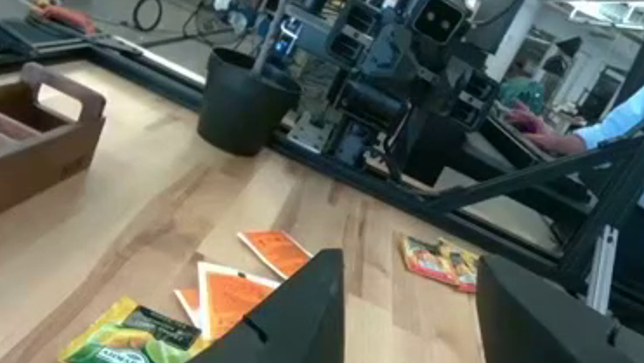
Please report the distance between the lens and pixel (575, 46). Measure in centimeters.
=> It's roughly 366.4 centimeters from the lens.
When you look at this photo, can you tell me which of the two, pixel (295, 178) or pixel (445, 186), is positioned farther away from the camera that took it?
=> I think pixel (445, 186).
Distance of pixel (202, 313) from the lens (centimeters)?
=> Its depth is about 38.9 centimeters.
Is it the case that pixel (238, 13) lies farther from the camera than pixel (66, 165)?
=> yes
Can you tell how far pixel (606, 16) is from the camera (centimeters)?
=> About 376.3 centimeters.
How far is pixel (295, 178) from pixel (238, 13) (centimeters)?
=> My estimate is 331.0 centimeters.
